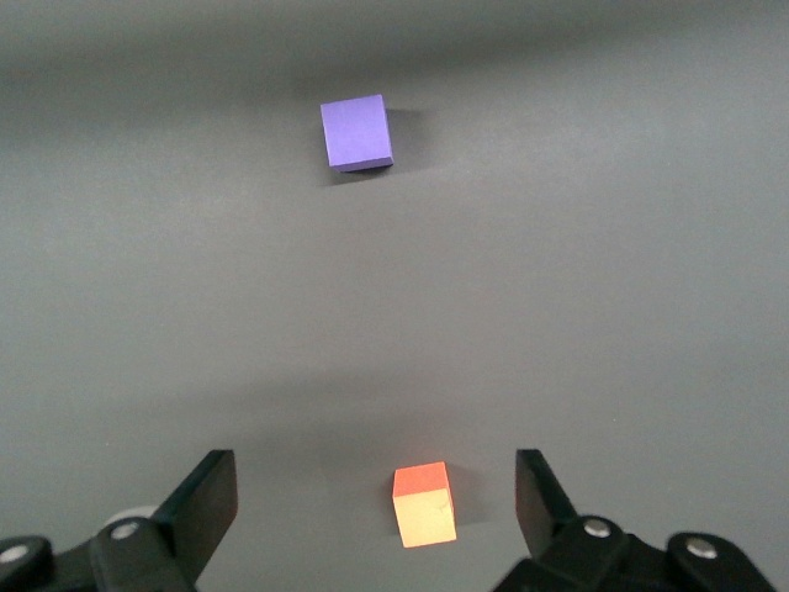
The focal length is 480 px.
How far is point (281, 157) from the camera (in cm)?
52.6
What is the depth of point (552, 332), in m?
0.54
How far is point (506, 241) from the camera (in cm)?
52.9
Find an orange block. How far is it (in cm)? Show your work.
Location: (423, 498)
Edge pixels: (417, 467), (429, 543)
Apparent size = √((429 − 417)² + (543 − 467)²) = 77 px
Actual size ≈ 8.2 cm
Distance = focal length × actual size / apparent size = 480 × 8.2 / 77 = 51.1 cm
